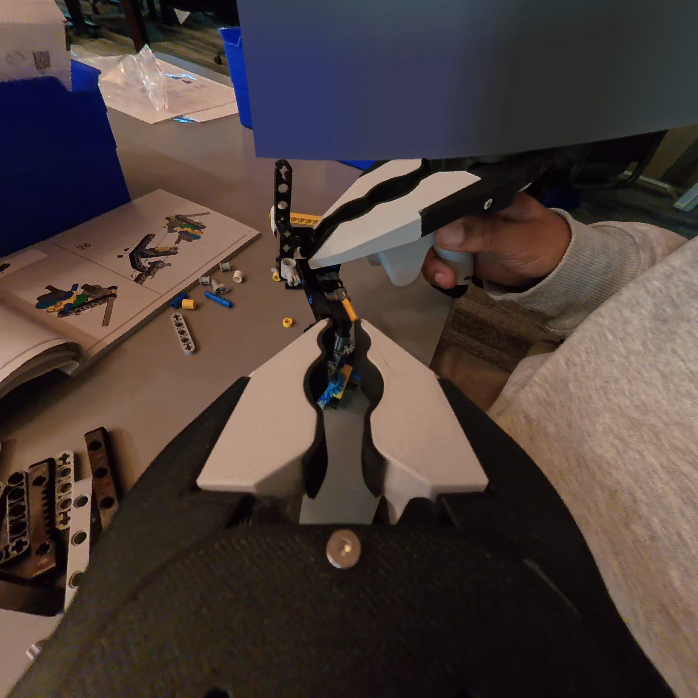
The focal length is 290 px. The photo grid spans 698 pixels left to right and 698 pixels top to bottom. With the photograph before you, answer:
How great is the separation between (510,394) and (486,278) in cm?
10.3

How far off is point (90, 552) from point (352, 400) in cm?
14.8

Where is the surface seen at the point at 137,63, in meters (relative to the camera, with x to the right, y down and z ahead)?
(-0.305, -0.412, 0.423)

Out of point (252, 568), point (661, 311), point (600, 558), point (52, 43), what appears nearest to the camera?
point (252, 568)

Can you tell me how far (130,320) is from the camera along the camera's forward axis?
207mm

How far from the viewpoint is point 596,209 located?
234.0 cm

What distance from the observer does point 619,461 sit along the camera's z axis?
0.134m

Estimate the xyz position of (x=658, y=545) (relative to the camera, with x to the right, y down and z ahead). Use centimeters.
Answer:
(11.6, 7.4, 10.9)

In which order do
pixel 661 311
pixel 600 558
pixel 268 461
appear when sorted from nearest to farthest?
pixel 268 461, pixel 600 558, pixel 661 311

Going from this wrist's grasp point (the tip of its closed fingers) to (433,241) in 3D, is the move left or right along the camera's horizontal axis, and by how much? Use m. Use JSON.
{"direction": "right", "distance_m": 0.053}

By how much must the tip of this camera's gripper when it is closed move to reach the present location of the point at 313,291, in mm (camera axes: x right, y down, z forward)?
(-19, -17, 8)

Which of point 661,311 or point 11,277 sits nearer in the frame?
point 661,311

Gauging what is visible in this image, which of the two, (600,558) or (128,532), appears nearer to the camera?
(128,532)

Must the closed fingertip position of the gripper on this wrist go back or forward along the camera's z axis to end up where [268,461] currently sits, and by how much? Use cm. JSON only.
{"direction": "back", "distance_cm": 8.4}

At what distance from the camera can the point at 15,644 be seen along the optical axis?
11.4cm

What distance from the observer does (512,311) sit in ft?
4.512

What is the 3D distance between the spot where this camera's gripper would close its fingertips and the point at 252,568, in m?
0.117

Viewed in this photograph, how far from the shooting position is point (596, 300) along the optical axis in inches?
9.32

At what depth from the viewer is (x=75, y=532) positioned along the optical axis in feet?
0.429

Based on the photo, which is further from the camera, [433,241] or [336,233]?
[433,241]

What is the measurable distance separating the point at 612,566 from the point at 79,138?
1.362 feet

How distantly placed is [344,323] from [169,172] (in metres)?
0.338

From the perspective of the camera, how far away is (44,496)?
0.448 feet

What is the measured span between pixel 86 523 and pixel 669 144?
14.822 ft

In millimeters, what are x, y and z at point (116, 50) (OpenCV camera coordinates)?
(-2027, -2605, 2554)

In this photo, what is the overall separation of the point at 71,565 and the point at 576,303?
0.351 metres

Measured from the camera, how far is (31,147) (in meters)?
0.206
